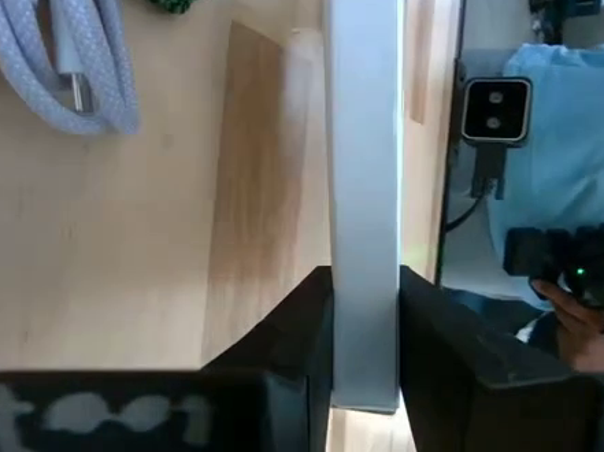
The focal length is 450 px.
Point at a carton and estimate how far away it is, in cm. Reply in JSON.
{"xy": [362, 177], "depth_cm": 8.6}
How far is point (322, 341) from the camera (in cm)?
7.2
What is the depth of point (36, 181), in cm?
9.1
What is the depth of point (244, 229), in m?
0.147
